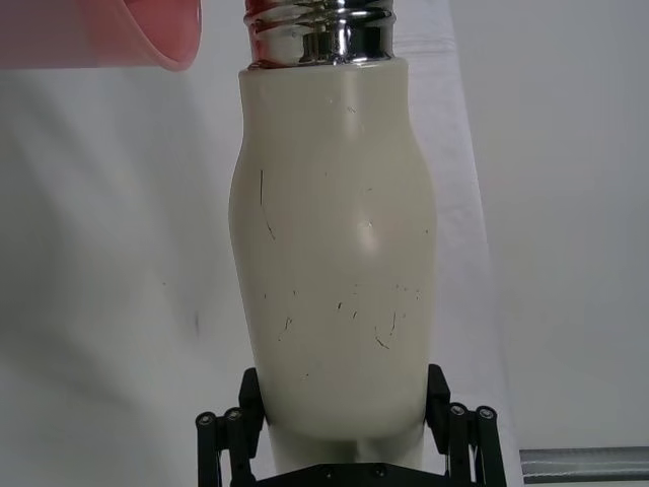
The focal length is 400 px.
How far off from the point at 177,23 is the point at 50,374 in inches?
5.57

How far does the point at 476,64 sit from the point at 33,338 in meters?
0.705

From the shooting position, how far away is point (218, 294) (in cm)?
34.6

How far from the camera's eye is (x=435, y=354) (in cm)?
51.6

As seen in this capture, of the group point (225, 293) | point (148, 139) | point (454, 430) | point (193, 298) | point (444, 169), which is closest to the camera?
point (454, 430)

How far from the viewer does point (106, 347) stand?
0.635 ft

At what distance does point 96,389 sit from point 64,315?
4.1 cm

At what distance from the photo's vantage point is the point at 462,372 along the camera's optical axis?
0.506 m

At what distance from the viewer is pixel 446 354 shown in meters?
0.514

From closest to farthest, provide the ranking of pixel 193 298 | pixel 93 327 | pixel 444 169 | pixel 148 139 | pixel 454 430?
1. pixel 454 430
2. pixel 93 327
3. pixel 148 139
4. pixel 193 298
5. pixel 444 169

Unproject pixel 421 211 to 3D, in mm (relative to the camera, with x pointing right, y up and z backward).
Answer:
(27, 11, -113)

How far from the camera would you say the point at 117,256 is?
0.207 m

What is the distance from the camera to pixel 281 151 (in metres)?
0.100

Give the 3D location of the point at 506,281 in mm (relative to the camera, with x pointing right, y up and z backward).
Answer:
(299, -52, -661)

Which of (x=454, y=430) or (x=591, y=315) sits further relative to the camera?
(x=591, y=315)

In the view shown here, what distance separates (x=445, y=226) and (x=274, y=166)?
490 millimetres

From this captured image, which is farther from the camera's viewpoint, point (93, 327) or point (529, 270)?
point (529, 270)

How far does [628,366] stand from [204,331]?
676 mm

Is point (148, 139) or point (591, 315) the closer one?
point (148, 139)

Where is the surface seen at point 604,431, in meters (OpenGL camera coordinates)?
(0.445, -0.291, -0.633)

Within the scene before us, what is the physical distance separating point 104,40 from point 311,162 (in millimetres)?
67

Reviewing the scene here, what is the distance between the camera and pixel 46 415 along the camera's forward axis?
0.507 feet

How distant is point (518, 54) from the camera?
656 millimetres
